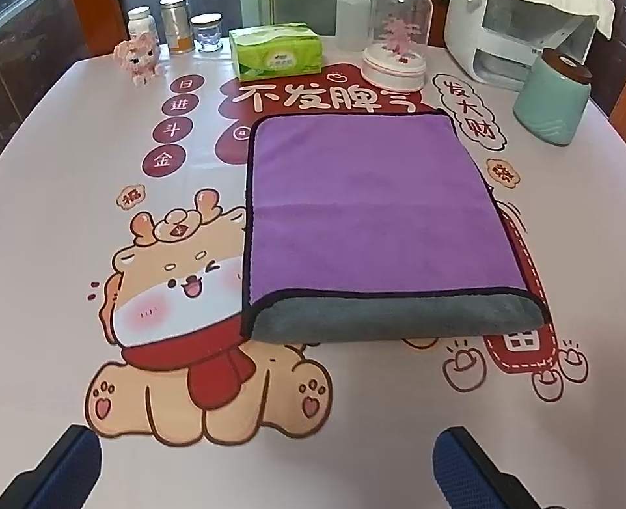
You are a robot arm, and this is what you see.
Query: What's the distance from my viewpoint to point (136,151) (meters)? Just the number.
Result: 0.48
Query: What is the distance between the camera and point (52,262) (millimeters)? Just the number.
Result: 369
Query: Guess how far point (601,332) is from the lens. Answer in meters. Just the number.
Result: 0.36
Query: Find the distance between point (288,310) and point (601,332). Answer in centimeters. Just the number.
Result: 35
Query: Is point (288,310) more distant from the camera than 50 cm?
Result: No.
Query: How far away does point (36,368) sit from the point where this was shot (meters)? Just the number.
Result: 0.30
